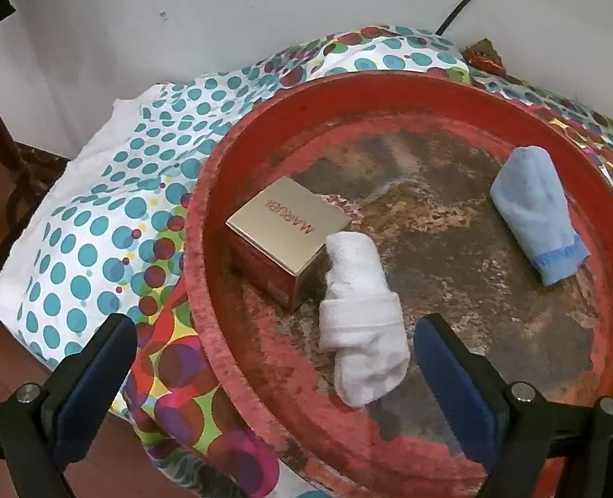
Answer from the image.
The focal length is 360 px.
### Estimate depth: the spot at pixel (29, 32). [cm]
around 56.9 cm

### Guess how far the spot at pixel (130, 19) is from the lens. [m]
around 0.499 m

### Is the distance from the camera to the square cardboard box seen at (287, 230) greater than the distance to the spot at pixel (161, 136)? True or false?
false

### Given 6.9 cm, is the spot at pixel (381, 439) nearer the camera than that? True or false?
false

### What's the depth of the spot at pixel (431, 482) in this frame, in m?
around 0.138 m

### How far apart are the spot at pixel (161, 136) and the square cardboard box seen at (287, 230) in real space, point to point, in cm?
around 42.6 cm

